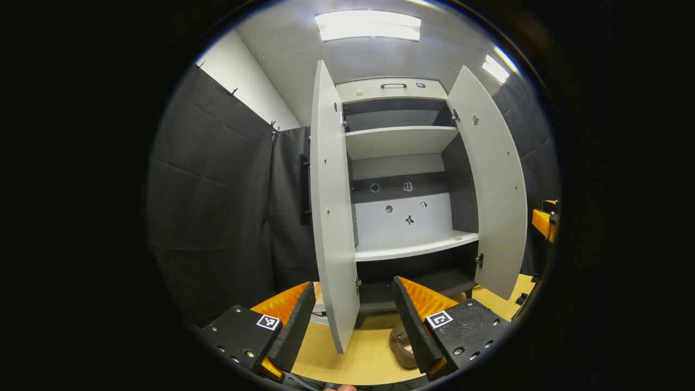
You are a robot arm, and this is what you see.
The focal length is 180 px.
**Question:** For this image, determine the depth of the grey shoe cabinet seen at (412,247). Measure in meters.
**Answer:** about 0.519m

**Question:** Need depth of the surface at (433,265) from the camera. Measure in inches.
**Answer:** about 27.6in

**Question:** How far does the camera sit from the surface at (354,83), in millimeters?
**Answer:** about 566mm

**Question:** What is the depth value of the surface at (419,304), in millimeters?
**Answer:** about 94mm

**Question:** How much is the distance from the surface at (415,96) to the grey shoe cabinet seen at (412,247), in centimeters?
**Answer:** about 63.1cm

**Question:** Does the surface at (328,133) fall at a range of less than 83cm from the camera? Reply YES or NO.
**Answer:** YES

